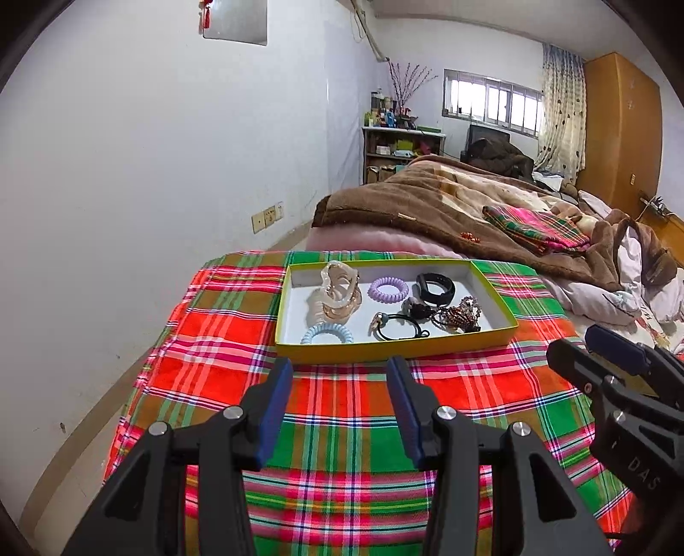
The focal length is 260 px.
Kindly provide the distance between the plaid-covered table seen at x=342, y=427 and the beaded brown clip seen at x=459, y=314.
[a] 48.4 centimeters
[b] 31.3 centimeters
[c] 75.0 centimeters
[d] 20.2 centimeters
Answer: [d] 20.2 centimeters
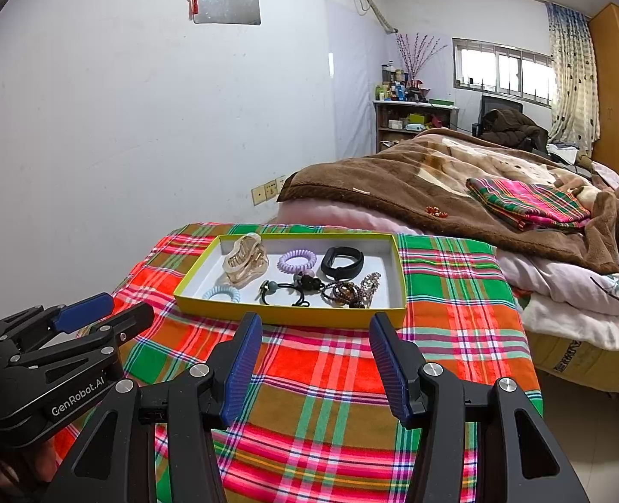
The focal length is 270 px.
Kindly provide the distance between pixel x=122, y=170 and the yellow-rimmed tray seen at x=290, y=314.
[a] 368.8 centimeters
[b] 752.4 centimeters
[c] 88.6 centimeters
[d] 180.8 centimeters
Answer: [c] 88.6 centimeters
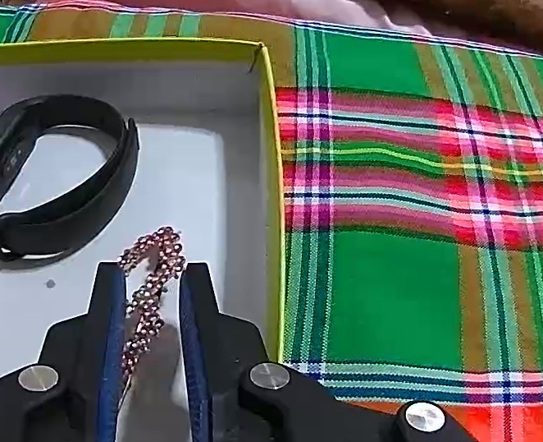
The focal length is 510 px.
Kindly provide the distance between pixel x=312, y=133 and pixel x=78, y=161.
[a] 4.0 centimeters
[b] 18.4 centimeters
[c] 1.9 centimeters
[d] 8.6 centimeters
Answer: [d] 8.6 centimeters
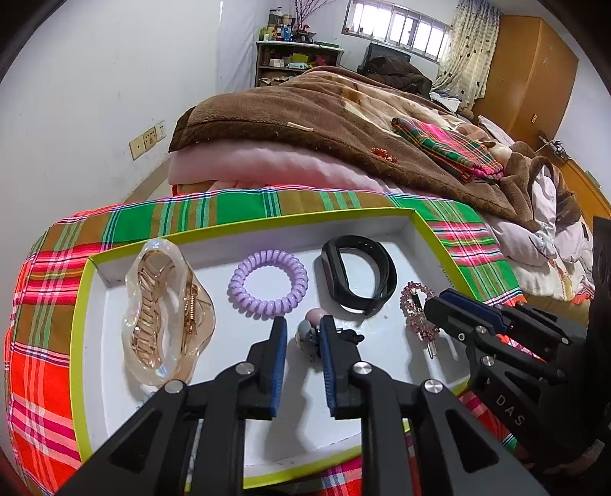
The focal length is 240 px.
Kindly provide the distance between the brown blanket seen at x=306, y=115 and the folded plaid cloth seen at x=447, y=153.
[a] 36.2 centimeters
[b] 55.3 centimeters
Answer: [a] 36.2 centimeters
